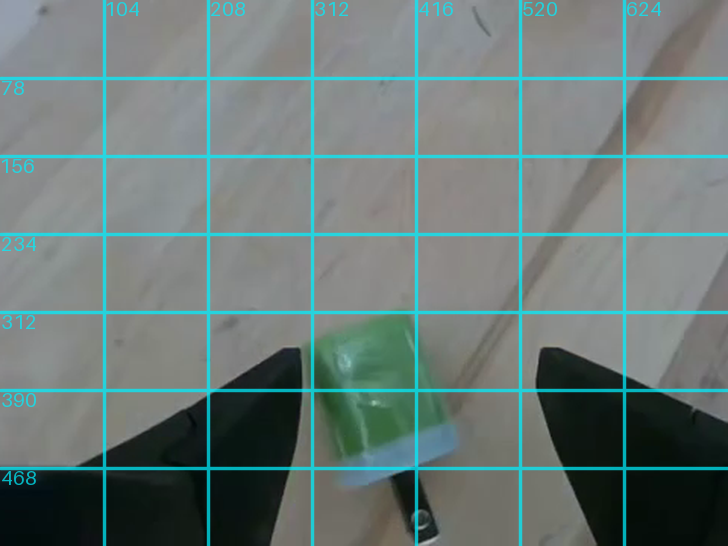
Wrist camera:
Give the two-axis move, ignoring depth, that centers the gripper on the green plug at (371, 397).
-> Left by 10 mm, down by 5 mm.
